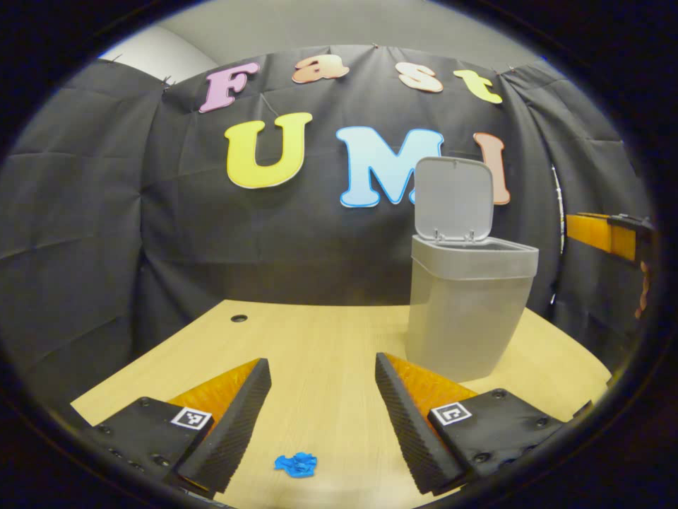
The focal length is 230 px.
Input: From this vantage point, how far off is the grey garbage bin at (467,310)?
[A] 24.3 cm
[B] 34.2 cm
Output: B
Input: I'm trying to figure out if the surface at (472,306) or the wooden desktop at (319,347) is closer to the camera. Which?
[A] the wooden desktop at (319,347)
[B] the surface at (472,306)
Output: B
Input: Camera-to-surface at (369,304) range?
[A] 86.9 cm
[B] 48.2 cm
[C] 26.8 cm
Output: A
Input: Let me know the depth of the surface at (231,297).
[A] 47.3 cm
[B] 89.9 cm
[C] 24.9 cm
[D] 170.8 cm
Output: B
Input: Which is farther out, the surface at (265,329) or the surface at (200,267)?
[A] the surface at (265,329)
[B] the surface at (200,267)
Output: B
Input: distance from camera to the surface at (368,216)?
[A] 24.9 cm
[B] 44.7 cm
[C] 80.3 cm
Output: C
Input: What is the distance between the camera and the surface at (452,329)?
[A] 53.9 cm
[B] 35.5 cm
[C] 81.8 cm
[D] 23.4 cm
Output: B
